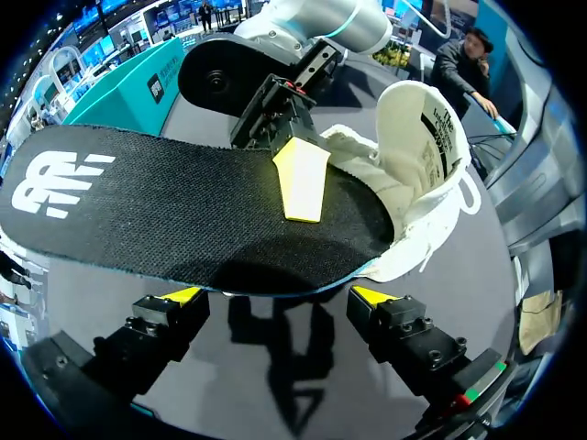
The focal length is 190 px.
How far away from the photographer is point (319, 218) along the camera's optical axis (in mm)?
102

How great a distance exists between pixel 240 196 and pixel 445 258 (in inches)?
9.81

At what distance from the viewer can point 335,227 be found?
10.6 cm

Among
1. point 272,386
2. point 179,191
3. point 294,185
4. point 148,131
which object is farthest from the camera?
point 148,131

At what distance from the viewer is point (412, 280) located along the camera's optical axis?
174 millimetres

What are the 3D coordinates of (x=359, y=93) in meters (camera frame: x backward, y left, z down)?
(-0.324, -0.152, -0.266)

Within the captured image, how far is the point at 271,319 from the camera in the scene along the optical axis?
165mm

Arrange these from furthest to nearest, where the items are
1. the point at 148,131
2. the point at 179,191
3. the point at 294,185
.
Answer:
the point at 148,131 → the point at 294,185 → the point at 179,191

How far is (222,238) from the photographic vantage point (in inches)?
2.72

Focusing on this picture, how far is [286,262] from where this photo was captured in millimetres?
81

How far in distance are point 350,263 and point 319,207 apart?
0.04 metres

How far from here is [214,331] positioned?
158mm

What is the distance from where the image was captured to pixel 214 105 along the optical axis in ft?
0.43

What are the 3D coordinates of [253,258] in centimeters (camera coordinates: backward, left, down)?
(-7.4, 1.3, 1.5)

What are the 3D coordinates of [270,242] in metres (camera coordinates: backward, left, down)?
(-0.080, 0.007, 0.009)

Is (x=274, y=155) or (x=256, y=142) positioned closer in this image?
(x=274, y=155)

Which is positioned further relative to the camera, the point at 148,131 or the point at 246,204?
the point at 148,131

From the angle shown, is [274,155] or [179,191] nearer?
[179,191]

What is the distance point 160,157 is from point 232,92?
95 mm

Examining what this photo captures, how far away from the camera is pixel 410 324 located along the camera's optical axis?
0.06m

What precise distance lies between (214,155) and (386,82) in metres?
0.52

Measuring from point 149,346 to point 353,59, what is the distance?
2.372 ft
